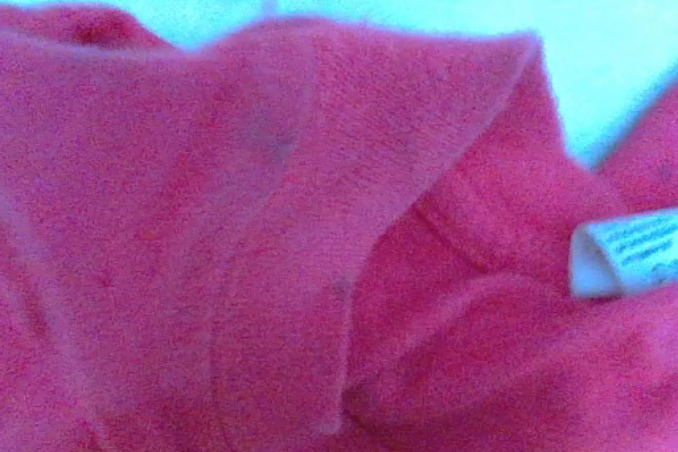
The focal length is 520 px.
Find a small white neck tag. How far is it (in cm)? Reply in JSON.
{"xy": [642, 251], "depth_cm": 10.3}
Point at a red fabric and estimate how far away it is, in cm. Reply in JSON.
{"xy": [263, 264], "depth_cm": 8.7}
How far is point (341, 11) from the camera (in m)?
0.095
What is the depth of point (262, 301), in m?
0.088
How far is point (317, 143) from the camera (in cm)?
8.5
